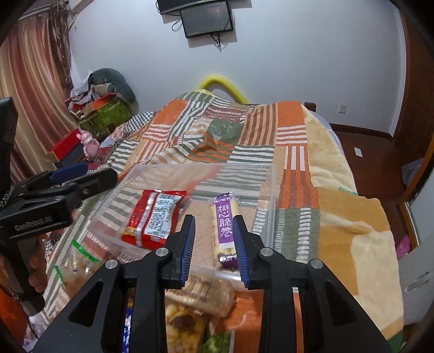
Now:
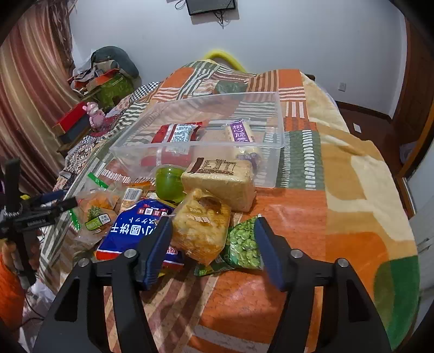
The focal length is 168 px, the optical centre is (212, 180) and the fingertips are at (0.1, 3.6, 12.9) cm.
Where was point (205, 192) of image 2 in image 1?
[178, 309]
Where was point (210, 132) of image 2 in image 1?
[195, 203]
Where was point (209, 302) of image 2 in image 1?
out of view
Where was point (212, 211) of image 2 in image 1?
[185, 333]
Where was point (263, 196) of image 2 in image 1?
[244, 299]
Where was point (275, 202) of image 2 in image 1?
[255, 309]
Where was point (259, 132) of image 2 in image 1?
[250, 209]
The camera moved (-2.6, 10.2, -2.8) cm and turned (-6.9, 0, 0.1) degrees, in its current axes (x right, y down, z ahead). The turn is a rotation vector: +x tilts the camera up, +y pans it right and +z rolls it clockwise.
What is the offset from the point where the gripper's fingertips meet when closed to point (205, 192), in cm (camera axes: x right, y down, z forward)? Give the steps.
Same point in image 1: (178, 309)
Lens distortion: too large to triangulate
Depth by eye ≈ 17.3 cm
Right of the camera = (x - centre x) × depth / focal length = (205 - 212) × 17.3 / 168 = -0.7 cm
Down from the camera = (y - centre y) × depth / focal length = (192 - 180) × 17.3 / 168 = 1.2 cm
From the fingertips = (right, down, depth) - fingertips = (-0.7, 1.2, 17.3) - (0.1, 3.6, 12.9) = (-0.8, -2.4, 4.4) cm
Would the fingertips close on that exact spot? no
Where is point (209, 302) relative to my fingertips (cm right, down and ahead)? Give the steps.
Same point in image 1: out of view, so can't triangulate
Depth by eye ≈ 12.1 cm
Right of the camera ≈ -0.2 cm
Down from the camera ≈ 10.8 cm
From the fingertips = (right, down, depth) - fingertips = (-0.2, 10.8, 12.1) - (0.1, 3.6, 12.9) = (-0.3, 7.2, -0.8) cm
Would the fingertips close on that exact spot? no
